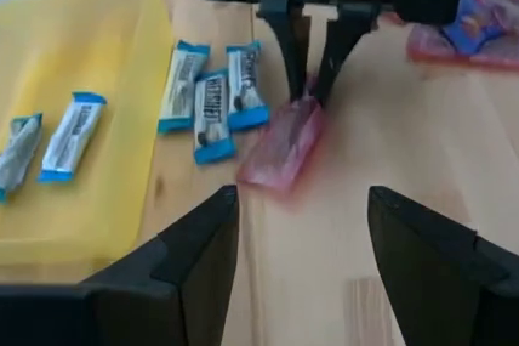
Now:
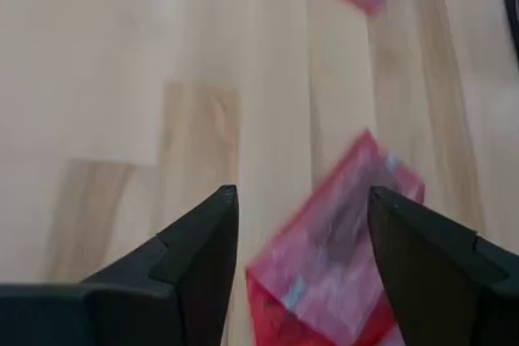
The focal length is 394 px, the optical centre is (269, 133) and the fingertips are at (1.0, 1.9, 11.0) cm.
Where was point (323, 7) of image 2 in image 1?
[503, 90]
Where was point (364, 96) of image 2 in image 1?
out of view
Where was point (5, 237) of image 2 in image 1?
out of view
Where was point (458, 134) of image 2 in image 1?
out of view
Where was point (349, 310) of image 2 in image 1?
out of view
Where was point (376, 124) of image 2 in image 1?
out of view
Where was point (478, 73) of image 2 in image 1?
out of view
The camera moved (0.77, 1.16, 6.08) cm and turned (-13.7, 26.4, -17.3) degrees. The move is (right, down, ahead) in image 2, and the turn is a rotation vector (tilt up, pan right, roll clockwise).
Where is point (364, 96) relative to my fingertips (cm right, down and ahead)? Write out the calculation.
Same point in image 1: out of view, so can't triangulate
Estimated depth: about 25.7 cm
Right of the camera = (x - centre x) * depth / focal length = (364 - 269) * 25.7 / 394 = 6.2 cm
Down from the camera = (y - centre y) * depth / focal length = (96 - 133) * 25.7 / 394 = -2.4 cm
From the fingertips = (right, down, depth) - fingertips = (6.2, -2.4, 25.7) - (1.0, 1.9, 11.0) = (5.2, -4.3, 14.7) cm
Between the fingers? no
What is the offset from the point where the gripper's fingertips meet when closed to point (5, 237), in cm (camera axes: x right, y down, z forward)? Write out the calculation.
Same point in image 1: out of view, so can't triangulate
Estimated depth: about 17.0 cm
Right of the camera = (x - centre x) * depth / focal length = (5 - 269) * 17.0 / 394 = -11.4 cm
Down from the camera = (y - centre y) * depth / focal length = (237 - 133) * 17.0 / 394 = 4.5 cm
From the fingertips = (right, down, depth) - fingertips = (-11.4, 4.5, 17.0) - (1.0, 1.9, 11.0) = (-12.4, 2.6, 6.0) cm
Between the fingers? no
